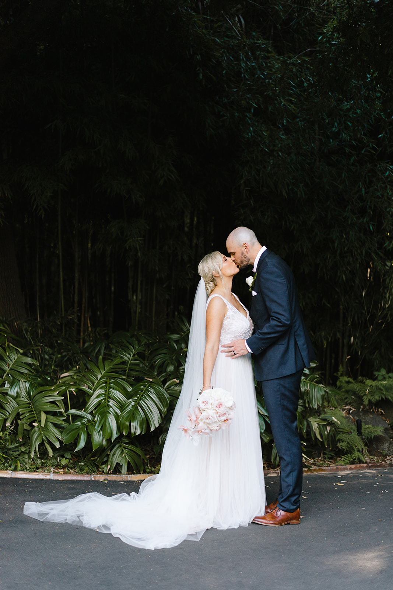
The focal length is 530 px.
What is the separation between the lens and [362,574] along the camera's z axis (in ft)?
6.73

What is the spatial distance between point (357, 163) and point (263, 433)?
2.34 m

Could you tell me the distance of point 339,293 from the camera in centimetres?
468

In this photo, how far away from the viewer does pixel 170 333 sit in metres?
4.23

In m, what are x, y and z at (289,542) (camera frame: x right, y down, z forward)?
(0.41, 1.08, 2.32)

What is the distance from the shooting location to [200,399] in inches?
94.9

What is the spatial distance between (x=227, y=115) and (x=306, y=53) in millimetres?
1308

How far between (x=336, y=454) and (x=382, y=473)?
0.42m

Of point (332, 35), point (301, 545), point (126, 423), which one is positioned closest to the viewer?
point (301, 545)

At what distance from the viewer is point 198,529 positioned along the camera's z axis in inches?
94.7

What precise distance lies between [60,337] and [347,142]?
280 cm

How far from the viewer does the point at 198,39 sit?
414 centimetres

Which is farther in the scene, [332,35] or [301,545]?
[332,35]

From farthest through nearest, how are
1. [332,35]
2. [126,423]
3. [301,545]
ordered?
[332,35] > [126,423] > [301,545]

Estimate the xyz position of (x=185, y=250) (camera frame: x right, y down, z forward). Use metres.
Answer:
(-0.09, -0.38, 4.54)

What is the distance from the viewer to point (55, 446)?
11.2 feet

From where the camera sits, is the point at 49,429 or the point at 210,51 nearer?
the point at 49,429

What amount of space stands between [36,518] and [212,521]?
827 mm

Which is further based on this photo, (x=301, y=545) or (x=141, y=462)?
(x=141, y=462)

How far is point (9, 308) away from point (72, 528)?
2507 millimetres

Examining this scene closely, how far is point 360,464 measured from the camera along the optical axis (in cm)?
383

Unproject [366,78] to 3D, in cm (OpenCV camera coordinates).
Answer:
(120, -153, 376)

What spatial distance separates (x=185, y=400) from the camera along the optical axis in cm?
277
